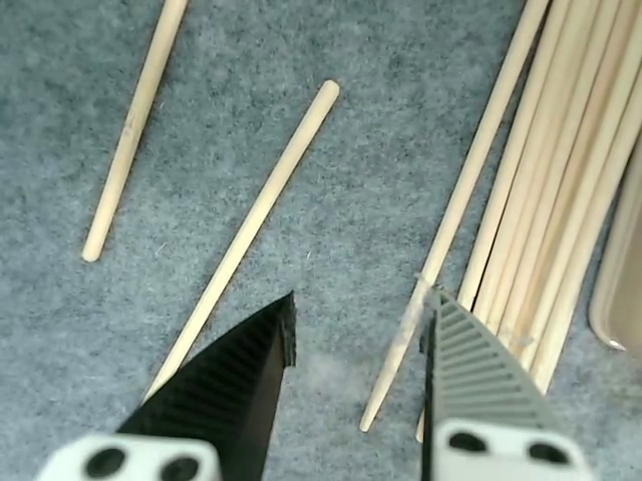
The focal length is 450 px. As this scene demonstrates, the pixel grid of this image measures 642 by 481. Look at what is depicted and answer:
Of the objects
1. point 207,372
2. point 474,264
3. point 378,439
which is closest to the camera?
point 207,372

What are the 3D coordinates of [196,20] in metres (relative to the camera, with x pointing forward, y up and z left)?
(0.141, 0.068, 0.039)

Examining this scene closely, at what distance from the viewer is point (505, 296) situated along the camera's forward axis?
0.165 m

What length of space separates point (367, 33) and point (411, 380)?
0.129 m

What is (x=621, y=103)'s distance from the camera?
5.61 inches

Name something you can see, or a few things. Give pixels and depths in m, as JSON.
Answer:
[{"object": "grey carpet", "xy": [361, 150], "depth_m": 0.153}]

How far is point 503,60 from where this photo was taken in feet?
0.464

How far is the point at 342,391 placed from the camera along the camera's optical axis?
186 millimetres

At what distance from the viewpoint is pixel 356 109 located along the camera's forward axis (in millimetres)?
148

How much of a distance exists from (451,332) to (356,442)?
0.101 metres

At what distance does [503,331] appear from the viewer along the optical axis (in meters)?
0.170

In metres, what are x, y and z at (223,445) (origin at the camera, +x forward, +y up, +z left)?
(0.078, -0.035, 0.017)

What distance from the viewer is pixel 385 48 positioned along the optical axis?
0.464 ft

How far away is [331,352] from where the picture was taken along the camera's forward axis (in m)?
0.180

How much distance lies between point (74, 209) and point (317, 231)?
8.8cm

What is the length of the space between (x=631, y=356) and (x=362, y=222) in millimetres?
118

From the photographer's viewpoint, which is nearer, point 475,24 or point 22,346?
point 475,24

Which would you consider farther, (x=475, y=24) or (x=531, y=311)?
(x=531, y=311)
